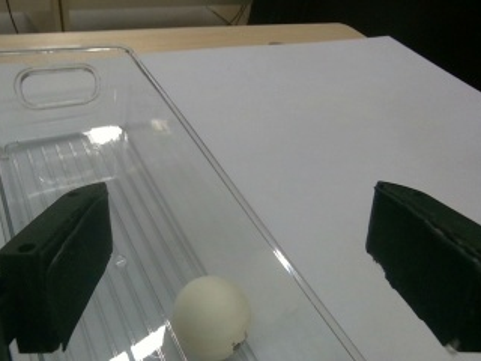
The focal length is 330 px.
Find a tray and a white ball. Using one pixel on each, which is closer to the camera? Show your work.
Tray: at (84, 124), depth ≈ 27.5 cm
White ball: at (212, 313), depth ≈ 15.5 cm
Compare the depths: 15.5 < 27.5
Answer: white ball
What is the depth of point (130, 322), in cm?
17.9
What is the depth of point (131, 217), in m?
0.225
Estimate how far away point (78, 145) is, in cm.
25.8
